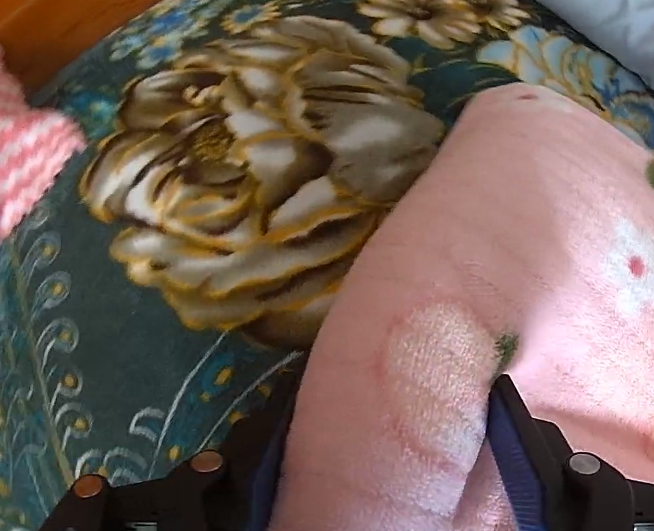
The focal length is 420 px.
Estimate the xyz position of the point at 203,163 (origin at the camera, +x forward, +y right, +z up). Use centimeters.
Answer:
(22.8, -7.1, 5.7)

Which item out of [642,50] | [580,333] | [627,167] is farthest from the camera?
[642,50]

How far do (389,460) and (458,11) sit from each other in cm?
34.6

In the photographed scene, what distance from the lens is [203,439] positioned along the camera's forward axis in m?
0.169

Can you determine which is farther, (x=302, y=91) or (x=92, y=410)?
(x=302, y=91)

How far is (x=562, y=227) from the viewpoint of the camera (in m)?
0.130

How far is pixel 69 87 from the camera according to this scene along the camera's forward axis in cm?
25.4

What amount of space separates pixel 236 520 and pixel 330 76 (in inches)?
10.12

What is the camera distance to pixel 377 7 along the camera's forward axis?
29.4 centimetres

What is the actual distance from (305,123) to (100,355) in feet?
0.560

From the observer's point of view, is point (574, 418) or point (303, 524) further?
point (574, 418)

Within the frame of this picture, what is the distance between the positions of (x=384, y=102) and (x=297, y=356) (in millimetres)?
165

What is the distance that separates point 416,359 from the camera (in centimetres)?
10.9

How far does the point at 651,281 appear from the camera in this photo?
0.128 metres

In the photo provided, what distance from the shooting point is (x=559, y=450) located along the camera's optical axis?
0.249ft

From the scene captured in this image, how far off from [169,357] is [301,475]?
110 mm

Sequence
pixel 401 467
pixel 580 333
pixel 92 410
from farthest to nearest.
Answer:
pixel 92 410 > pixel 580 333 > pixel 401 467

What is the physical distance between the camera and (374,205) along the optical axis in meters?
0.221

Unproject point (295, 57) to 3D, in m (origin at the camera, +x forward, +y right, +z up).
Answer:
(0.265, -0.025, 0.143)

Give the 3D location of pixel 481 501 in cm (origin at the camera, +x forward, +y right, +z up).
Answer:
(9.6, 4.0, -6.5)

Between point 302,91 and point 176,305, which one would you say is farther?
point 302,91

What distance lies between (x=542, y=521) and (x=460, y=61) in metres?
0.295

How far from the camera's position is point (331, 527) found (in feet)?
0.293
